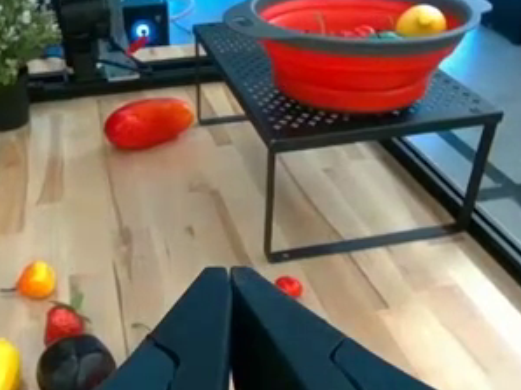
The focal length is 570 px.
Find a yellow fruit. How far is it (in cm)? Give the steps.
Position in the image: (415, 23)
Edges: (397, 20), (444, 20)
Apparent span = 444 - 397 = 47 px
Physical span: about 3.9 cm
Depth = focal length * physical span / apparent span = 570 * 3.9 / 47 = 47.3 cm
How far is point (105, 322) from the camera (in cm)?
49.1
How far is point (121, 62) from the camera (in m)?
0.912
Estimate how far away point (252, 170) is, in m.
0.688
